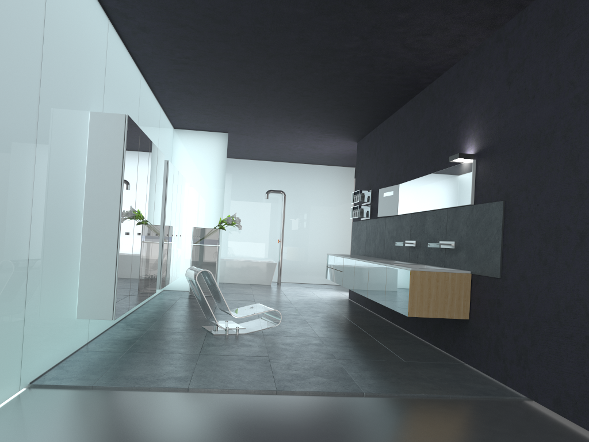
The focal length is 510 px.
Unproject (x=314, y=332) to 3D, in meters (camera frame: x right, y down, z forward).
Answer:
(0.29, 1.47, 7.42)

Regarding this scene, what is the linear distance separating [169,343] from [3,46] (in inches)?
148

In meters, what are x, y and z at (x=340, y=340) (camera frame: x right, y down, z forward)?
(0.63, 1.48, 6.92)

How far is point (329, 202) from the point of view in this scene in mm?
16185

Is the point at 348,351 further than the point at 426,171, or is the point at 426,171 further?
the point at 426,171

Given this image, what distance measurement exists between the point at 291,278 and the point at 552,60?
39.5 ft

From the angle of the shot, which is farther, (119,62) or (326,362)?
(119,62)

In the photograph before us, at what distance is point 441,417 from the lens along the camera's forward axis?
406cm

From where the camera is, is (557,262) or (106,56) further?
(106,56)

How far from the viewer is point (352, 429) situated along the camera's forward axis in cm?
369

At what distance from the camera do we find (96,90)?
18.5ft

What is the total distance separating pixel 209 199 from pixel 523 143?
322 inches

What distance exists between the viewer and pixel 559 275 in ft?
14.2

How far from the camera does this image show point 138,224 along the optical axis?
6.40m

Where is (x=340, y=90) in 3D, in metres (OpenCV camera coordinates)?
(0.74, -2.29, 8.24)

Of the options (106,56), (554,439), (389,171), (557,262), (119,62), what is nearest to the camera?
(554,439)

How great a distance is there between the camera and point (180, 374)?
4.79 metres

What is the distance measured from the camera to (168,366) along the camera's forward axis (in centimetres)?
505

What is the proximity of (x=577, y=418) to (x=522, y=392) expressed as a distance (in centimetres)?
78

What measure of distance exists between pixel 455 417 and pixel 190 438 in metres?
2.11

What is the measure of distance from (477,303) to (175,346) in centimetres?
351

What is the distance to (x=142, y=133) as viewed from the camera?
6.36 m

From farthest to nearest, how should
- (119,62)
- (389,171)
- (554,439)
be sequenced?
(389,171) > (119,62) > (554,439)
